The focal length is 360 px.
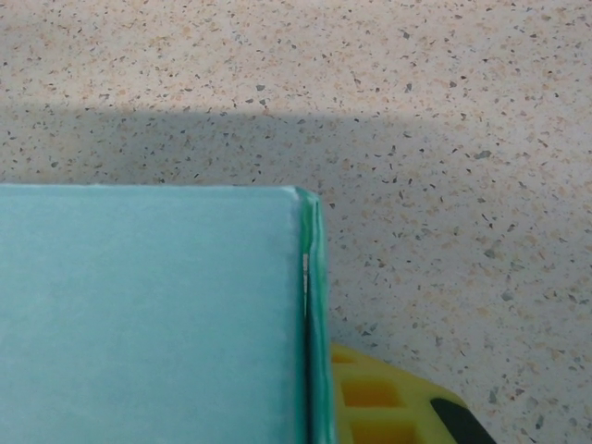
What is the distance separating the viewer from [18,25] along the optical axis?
214 millimetres

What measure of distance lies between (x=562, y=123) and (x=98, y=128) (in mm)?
220

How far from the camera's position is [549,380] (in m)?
0.127

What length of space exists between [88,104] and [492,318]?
21.5 centimetres

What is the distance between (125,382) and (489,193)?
0.149 meters

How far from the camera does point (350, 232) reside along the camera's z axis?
0.499 ft

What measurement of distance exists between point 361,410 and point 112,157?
168 mm

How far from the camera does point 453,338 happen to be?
13.5 cm

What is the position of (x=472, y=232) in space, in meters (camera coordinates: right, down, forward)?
(0.071, 0.003, 0.147)

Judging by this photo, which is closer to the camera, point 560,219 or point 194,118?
point 560,219

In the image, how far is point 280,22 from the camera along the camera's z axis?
0.193 m

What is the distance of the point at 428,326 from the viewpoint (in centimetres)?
13.7

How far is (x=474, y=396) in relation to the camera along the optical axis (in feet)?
0.421

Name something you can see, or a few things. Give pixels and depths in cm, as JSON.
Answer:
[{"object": "teal panel", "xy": [148, 314], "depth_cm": 5.6}]

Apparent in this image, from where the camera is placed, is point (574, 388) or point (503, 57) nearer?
point (574, 388)

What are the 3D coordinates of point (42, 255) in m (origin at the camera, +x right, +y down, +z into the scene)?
(-0.043, 0.005, 0.060)

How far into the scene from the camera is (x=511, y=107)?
163mm

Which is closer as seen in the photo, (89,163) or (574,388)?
(574,388)
